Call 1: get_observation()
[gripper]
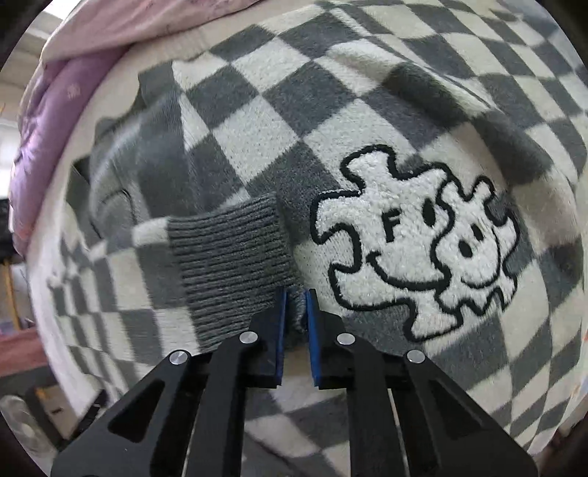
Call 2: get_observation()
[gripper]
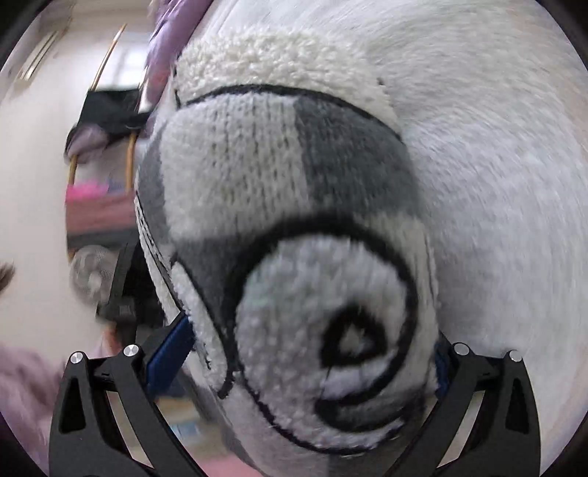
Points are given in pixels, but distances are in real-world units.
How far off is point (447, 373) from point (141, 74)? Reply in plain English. 267.3 cm
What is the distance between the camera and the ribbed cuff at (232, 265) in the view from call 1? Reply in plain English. Estimated at 10.9 cm.
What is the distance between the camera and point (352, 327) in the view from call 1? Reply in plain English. About 11.1 cm from the camera.
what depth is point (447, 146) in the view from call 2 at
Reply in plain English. Somewhere near 6.9 cm.
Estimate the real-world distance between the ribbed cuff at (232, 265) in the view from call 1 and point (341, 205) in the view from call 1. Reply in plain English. Best guess: 6.4 cm.
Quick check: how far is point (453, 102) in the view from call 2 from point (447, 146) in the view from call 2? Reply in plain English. My estimate is 2.0 cm.
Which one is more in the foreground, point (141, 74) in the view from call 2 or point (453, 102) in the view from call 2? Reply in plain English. Point (453, 102) in the view from call 2 is nearer the lens.
